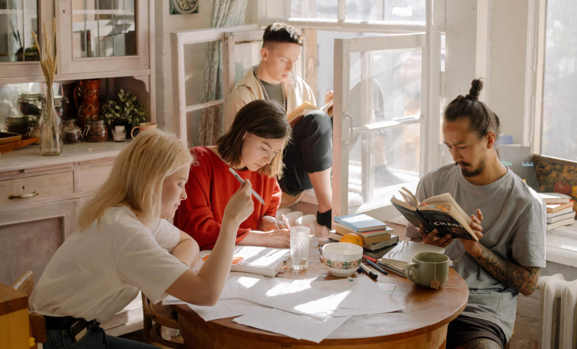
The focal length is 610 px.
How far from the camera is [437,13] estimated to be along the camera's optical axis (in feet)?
10.3

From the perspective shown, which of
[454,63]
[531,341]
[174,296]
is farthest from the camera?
[454,63]

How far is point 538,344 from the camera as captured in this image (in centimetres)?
247

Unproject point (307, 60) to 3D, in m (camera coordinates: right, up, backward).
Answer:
(0.13, 0.79, -4.21)

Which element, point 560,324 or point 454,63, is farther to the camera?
point 454,63

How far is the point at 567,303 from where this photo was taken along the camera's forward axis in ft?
7.74

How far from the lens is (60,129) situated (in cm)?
302

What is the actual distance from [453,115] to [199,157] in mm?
957

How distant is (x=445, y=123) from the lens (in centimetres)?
220

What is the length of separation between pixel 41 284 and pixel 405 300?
1.01 meters

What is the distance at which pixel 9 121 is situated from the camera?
127 inches

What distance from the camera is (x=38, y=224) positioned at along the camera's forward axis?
115 inches

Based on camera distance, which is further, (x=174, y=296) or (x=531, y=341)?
(x=531, y=341)

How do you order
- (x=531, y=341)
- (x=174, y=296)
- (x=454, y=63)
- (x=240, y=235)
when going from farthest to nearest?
(x=454, y=63)
(x=531, y=341)
(x=240, y=235)
(x=174, y=296)

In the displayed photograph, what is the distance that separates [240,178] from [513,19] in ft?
5.61

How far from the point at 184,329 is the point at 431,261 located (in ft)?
2.50

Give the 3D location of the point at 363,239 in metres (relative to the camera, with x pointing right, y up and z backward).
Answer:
(0.26, -0.23, -2.11)

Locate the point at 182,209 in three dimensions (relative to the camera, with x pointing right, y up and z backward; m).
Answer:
(-0.39, -0.13, -2.22)

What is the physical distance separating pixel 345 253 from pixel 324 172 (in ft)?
3.84

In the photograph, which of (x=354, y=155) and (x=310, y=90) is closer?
(x=354, y=155)

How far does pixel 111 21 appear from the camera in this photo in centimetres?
319

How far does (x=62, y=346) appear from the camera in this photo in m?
1.63

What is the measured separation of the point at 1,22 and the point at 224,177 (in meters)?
1.42
